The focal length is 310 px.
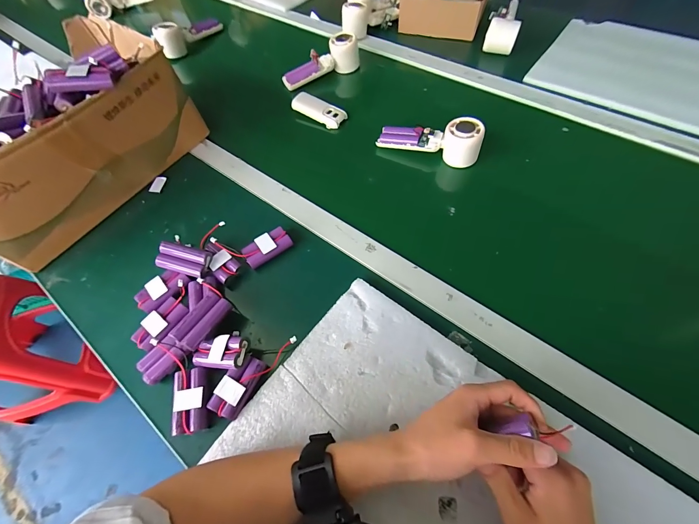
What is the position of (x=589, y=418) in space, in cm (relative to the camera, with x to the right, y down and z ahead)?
(24.3, 15.8, 31.5)

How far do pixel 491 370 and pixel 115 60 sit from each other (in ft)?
1.97

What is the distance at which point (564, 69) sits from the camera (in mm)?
721

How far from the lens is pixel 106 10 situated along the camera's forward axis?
0.85 m

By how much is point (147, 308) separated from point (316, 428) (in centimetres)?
26.3

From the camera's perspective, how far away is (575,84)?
0.72 meters

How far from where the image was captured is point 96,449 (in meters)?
1.00

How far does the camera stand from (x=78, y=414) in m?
1.04

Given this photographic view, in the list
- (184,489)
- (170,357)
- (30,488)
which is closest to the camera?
(184,489)

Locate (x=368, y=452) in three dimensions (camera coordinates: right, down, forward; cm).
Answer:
(1.6, 15.9, 25.9)

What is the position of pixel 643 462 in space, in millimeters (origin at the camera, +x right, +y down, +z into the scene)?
(274, 187, 291)

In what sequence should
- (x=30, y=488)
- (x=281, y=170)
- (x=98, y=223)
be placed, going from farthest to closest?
(x=30, y=488)
(x=281, y=170)
(x=98, y=223)

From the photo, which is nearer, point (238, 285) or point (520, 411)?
point (520, 411)

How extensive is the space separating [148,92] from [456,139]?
0.46 meters

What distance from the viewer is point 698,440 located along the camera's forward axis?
30.4 cm

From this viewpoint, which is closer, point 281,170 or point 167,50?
point 281,170

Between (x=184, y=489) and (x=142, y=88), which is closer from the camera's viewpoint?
(x=184, y=489)

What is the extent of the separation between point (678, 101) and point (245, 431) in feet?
2.93

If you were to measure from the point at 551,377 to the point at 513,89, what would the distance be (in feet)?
1.66

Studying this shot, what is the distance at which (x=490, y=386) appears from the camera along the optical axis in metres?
0.27

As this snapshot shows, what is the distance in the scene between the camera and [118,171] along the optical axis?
46.4 centimetres

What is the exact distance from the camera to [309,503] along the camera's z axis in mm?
248
